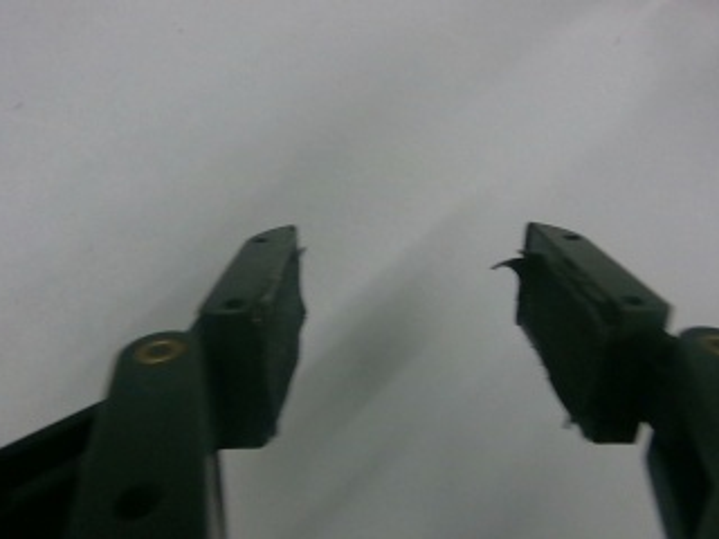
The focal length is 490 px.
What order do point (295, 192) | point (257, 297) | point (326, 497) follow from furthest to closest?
point (295, 192) > point (326, 497) > point (257, 297)

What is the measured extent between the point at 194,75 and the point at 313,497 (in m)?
0.13

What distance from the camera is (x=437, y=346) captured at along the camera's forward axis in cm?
14.2

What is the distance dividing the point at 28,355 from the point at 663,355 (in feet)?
0.51

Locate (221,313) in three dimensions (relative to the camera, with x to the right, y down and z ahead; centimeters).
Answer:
(-2.1, 0.7, 7.6)

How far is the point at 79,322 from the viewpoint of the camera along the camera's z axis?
14.2cm

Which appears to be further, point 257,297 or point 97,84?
point 97,84

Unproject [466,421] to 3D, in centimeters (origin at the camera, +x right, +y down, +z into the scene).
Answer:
(3.0, 4.3, 13.6)

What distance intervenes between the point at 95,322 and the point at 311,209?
0.230 feet

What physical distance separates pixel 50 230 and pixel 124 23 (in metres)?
0.07

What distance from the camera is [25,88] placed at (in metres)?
0.16

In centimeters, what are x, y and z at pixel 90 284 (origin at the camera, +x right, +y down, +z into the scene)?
(-7.8, 0.4, 14.5)

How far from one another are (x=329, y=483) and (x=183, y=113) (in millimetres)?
121

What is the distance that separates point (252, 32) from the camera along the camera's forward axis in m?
0.16

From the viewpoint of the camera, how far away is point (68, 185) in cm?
15.2

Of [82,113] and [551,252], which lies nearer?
[551,252]

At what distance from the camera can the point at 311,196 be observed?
0.15 metres

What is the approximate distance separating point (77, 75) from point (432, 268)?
130 millimetres

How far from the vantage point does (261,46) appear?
0.16 metres

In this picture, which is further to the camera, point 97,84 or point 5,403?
point 97,84

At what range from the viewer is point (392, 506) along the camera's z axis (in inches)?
5.12

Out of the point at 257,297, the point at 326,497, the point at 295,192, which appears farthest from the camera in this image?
the point at 295,192

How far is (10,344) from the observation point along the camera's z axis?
0.14 m
